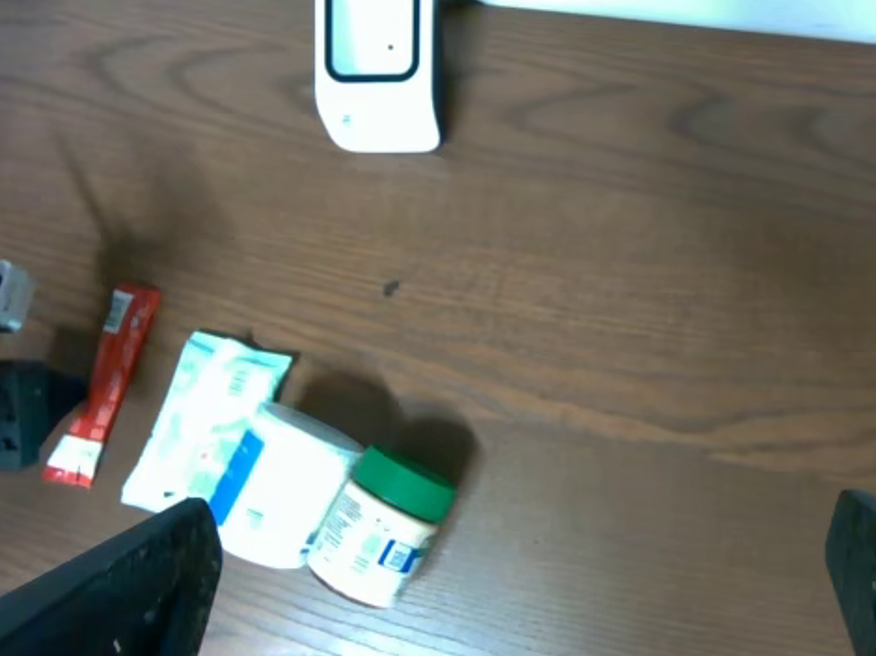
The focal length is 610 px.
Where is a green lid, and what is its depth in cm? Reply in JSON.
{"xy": [388, 476], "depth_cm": 37.7}
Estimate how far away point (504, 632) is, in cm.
40.5
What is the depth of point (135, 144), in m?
0.525
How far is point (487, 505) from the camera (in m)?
0.426
